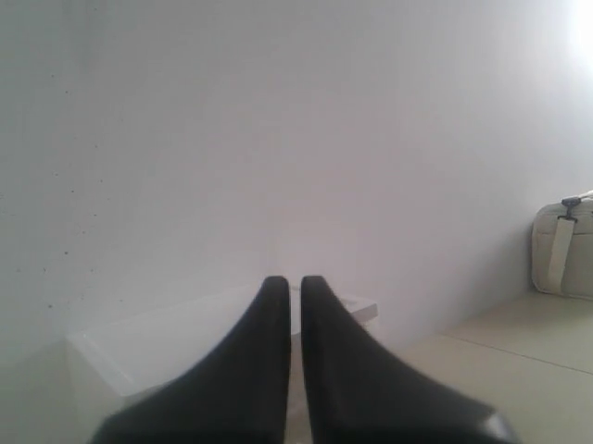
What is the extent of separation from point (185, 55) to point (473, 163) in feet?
2.373

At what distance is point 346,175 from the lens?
845 millimetres

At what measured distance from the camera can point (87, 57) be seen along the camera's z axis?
1.894 ft

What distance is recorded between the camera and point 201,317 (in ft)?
2.023

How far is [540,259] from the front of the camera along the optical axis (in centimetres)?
119.5

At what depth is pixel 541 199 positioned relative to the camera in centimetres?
126.8

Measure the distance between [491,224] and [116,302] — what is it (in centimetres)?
89.4

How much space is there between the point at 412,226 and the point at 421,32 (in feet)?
1.318

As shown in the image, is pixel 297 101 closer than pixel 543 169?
Yes

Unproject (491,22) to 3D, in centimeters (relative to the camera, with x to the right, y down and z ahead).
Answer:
(46.8, -42.6, 109.7)

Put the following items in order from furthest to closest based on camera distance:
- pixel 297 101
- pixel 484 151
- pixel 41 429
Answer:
pixel 484 151
pixel 297 101
pixel 41 429

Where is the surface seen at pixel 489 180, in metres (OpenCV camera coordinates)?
(0.475, -0.050, 1.120)

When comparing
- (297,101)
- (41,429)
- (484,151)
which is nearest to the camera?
(41,429)

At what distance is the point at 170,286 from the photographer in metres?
0.660

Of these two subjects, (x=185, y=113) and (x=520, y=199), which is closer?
(x=185, y=113)

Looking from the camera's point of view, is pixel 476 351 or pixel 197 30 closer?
pixel 197 30

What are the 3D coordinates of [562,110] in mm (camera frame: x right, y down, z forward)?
(771, -262, 1325)

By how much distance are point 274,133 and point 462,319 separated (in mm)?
667

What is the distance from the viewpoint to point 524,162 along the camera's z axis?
1.206 metres

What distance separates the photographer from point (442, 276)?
40.54 inches

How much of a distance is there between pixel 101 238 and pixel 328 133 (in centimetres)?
41.6

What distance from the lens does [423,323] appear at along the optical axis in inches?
39.41

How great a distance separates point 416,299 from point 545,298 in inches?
17.01
